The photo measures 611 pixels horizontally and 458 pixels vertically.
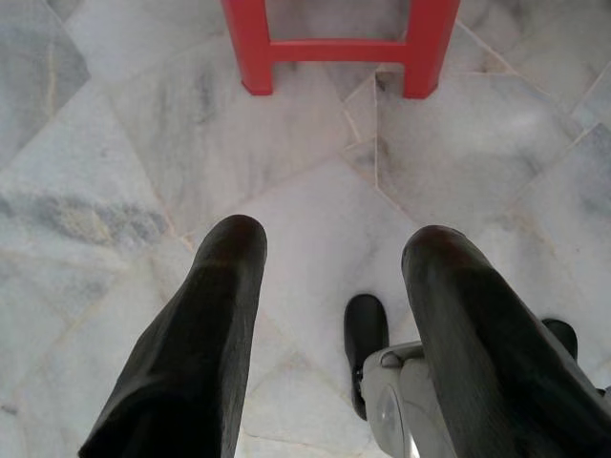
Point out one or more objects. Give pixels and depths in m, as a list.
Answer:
- marble floor [115,143]: 0.696 m

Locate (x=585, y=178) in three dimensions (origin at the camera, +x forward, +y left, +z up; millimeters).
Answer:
(626, -456, 79)

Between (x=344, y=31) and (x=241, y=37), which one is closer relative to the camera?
(x=241, y=37)

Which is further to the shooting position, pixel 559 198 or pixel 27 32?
pixel 27 32

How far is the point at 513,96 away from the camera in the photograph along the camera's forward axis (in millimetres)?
647

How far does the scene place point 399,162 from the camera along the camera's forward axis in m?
0.65

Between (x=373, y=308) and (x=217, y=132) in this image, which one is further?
(x=217, y=132)

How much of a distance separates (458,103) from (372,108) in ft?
0.48

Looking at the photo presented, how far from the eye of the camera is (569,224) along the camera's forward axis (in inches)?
24.51

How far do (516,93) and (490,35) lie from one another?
112 mm

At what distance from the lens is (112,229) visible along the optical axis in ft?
2.23

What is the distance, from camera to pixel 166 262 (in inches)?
26.10

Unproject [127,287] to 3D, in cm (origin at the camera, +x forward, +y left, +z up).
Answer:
(66.5, 31.0, -10.5)

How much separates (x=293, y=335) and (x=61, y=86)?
62.7 centimetres

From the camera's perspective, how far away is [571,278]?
2.016 ft

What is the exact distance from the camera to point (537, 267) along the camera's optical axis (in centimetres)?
62.1

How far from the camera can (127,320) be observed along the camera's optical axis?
65.8 cm

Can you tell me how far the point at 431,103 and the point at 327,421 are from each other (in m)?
0.55
